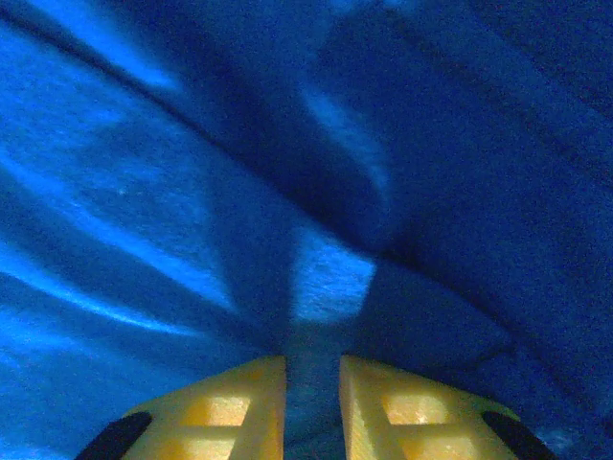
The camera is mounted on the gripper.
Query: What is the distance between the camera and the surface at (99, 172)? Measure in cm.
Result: 7 cm
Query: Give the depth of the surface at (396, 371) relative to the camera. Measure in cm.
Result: 8 cm
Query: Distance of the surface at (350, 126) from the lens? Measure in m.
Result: 0.06 m
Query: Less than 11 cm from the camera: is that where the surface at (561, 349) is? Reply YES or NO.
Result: YES
